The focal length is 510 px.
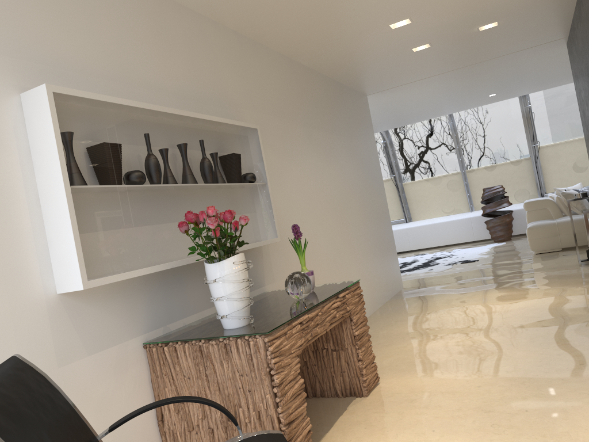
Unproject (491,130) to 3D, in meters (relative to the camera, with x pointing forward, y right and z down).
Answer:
(11.71, 4.52, -2.08)

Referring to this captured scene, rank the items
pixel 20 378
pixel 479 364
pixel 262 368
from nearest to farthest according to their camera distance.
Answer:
pixel 20 378
pixel 262 368
pixel 479 364

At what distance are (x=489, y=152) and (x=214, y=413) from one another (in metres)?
10.9

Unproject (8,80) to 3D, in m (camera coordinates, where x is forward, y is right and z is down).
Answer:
(2.28, -1.27, -0.63)

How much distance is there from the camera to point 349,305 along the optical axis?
3.37 meters

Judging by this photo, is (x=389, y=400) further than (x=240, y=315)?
Yes

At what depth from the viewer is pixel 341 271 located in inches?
215

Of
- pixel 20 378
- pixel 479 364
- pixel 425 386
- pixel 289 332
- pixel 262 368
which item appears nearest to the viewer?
pixel 20 378

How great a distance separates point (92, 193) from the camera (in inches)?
93.5

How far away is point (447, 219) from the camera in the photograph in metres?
12.3

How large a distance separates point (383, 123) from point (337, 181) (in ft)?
16.3

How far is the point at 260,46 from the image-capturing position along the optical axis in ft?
15.2

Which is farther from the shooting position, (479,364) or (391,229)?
(391,229)

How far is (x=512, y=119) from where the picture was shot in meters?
11.5

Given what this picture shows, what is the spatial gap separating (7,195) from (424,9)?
3.83 m

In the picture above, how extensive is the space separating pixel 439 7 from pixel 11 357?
171 inches

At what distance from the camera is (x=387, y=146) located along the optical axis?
12614 millimetres

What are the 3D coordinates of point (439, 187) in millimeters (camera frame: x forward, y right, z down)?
(12523, 3566, -826)

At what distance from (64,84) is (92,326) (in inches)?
47.5

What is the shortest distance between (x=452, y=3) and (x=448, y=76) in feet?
9.57

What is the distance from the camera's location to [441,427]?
2.75 m

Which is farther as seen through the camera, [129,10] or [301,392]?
[129,10]

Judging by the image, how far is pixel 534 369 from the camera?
3.34 metres
